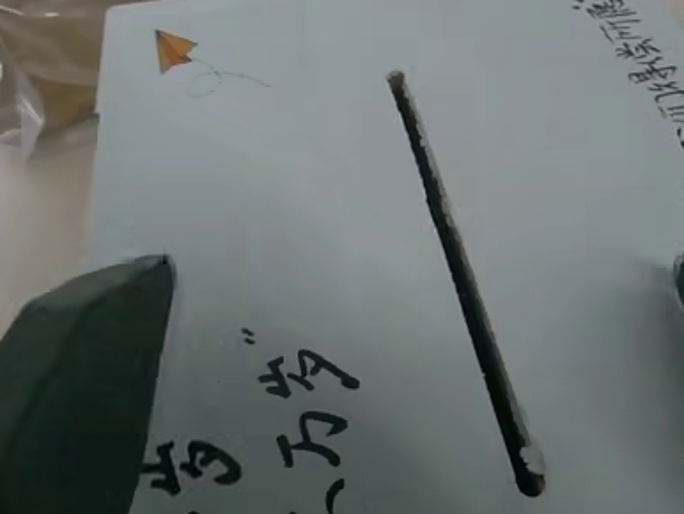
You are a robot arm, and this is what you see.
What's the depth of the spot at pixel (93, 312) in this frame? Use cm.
7.9 cm
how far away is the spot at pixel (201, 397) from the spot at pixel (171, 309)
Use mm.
14 mm
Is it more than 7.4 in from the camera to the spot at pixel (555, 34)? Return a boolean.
false
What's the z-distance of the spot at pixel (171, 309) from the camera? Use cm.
10.1 cm
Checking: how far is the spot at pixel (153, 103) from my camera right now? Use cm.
13.3 cm
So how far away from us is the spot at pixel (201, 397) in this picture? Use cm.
9.7 cm
